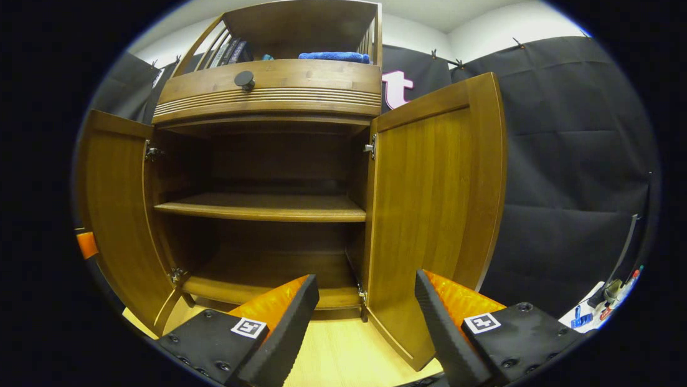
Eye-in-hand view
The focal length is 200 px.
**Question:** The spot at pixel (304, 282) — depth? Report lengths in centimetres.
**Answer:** 13.7 cm or so.

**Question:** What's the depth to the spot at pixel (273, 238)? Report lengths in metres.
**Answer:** The spot at pixel (273, 238) sits about 0.785 m away.

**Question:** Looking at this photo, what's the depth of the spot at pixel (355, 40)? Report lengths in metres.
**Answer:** About 0.541 m.

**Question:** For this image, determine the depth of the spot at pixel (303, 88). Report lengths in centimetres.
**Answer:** Its depth is about 35.1 cm.

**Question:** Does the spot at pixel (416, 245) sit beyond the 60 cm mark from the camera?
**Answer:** nope

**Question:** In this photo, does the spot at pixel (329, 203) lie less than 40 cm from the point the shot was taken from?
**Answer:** nope

